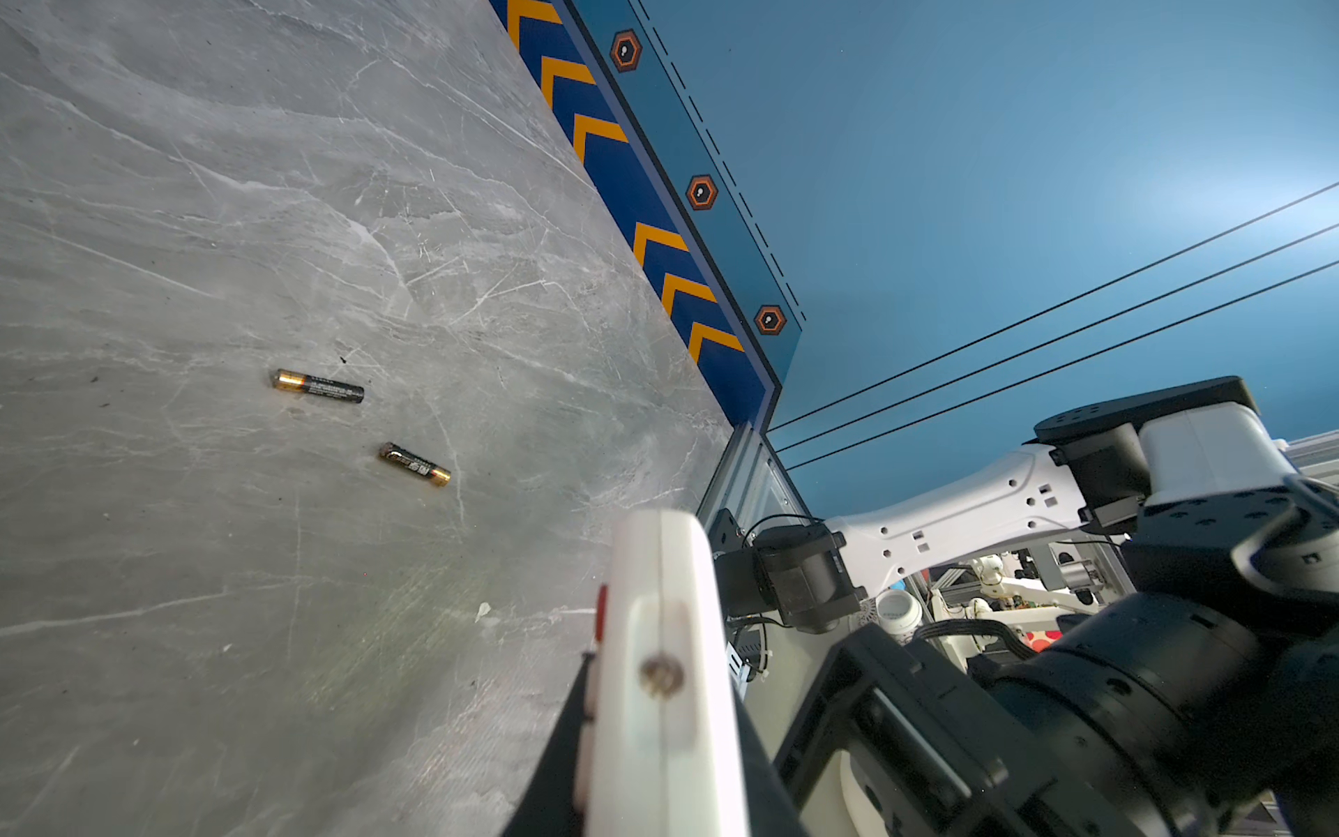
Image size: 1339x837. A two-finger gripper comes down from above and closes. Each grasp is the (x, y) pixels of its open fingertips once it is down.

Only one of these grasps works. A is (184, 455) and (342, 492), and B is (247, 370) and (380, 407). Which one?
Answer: B

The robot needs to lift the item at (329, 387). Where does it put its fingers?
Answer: [[316, 417], [322, 368]]

